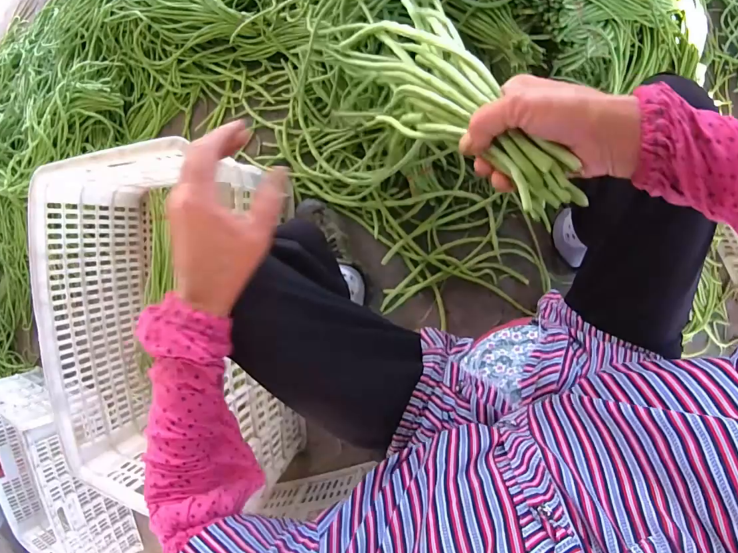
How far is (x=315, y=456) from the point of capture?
81.5 centimetres

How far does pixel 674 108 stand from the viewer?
0.572 feet

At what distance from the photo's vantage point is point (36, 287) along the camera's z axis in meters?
0.54

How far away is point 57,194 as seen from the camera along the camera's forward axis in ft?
1.91

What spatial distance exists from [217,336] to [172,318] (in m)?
0.04

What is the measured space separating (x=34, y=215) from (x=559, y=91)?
769 millimetres

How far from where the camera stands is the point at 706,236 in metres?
0.28

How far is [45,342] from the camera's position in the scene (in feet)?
1.85

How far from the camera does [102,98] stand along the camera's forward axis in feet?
2.28

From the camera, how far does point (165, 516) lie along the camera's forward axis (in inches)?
10.11

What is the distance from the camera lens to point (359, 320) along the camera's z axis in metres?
0.41

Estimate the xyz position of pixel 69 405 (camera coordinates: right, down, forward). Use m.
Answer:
(-0.570, 0.267, 0.605)

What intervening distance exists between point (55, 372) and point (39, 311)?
11.7 centimetres

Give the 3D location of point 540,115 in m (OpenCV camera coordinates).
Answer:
(0.106, -0.096, 0.221)

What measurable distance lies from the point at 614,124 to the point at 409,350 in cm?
30.1

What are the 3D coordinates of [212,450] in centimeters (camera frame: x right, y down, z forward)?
(-13.2, 15.2, 31.1)

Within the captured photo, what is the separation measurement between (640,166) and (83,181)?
0.82m

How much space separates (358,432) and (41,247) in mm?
615
